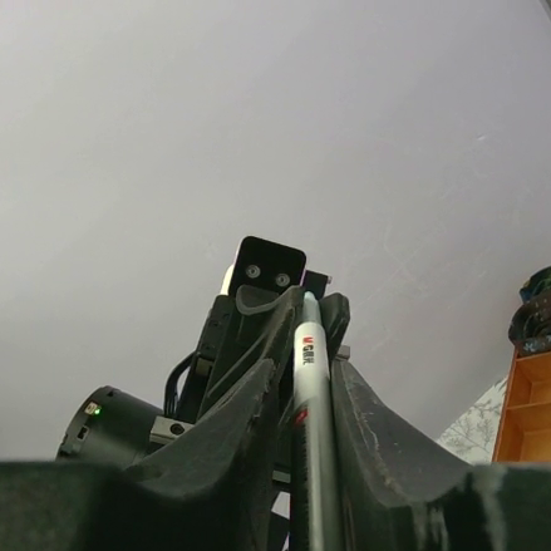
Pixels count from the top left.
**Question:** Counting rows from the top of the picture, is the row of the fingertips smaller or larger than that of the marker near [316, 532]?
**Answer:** Smaller.

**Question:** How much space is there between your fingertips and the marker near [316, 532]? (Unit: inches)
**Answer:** Around 2.3 inches.

